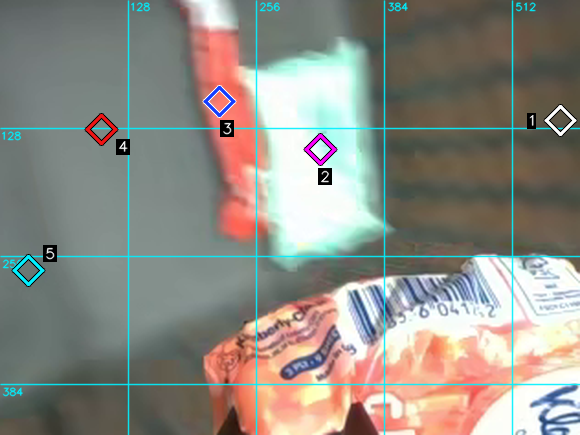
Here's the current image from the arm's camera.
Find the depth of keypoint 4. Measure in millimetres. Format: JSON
{"answer_mm": 316}

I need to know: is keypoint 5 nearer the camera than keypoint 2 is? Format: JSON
{"answer": true}

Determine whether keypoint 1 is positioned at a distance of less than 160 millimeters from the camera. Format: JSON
{"answer": false}

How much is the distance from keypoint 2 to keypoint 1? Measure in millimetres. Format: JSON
{"answer_mm": 133}

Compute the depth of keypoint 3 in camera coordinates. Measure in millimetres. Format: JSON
{"answer_mm": 344}

